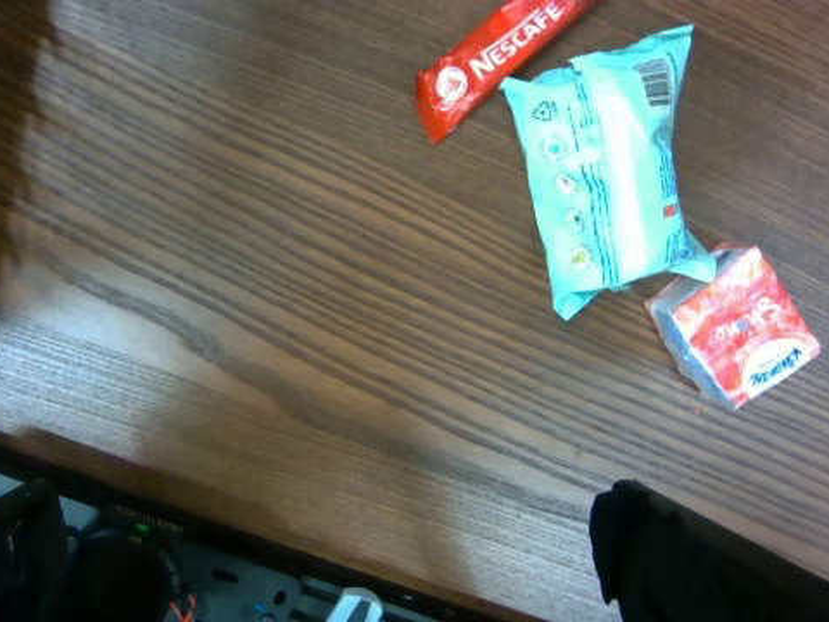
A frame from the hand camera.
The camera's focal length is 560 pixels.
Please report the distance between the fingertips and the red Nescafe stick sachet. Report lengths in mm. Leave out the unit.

235

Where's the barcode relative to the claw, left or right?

right

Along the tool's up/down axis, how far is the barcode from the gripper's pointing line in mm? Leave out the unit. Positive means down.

-59

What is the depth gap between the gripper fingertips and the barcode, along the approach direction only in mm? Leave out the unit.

196

